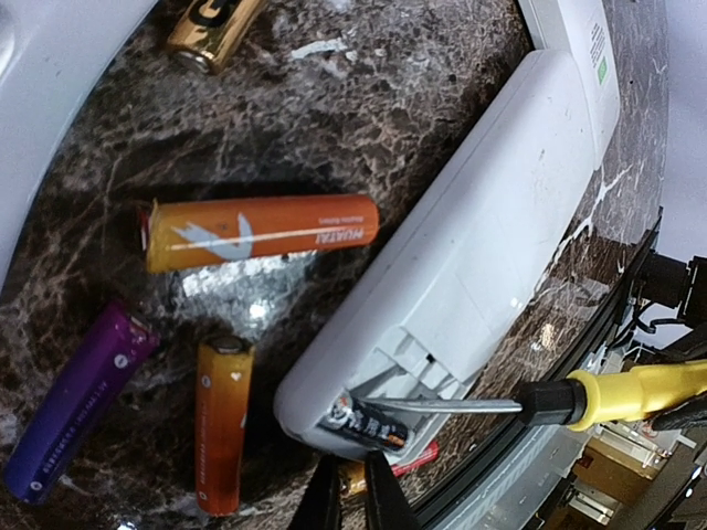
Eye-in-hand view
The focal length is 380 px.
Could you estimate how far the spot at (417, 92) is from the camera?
The depth is 0.082 meters.
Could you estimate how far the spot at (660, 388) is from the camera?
The depth is 0.088 meters.
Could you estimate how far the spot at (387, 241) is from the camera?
The depth is 0.090 meters.
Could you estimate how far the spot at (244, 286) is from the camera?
The depth is 0.070 meters.
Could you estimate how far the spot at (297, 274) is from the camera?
The depth is 0.077 meters.
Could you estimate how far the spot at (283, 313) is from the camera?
The depth is 0.077 meters.
